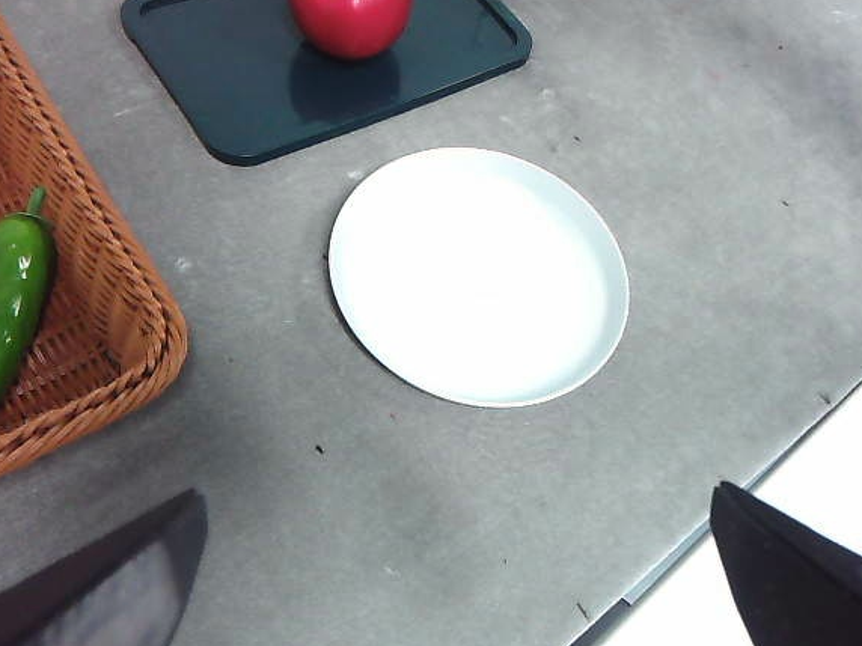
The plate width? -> about 18.6 centimeters
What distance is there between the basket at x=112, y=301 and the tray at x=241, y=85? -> about 20.2 centimeters
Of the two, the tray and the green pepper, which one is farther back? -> the tray
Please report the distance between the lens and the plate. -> about 43.0 centimeters
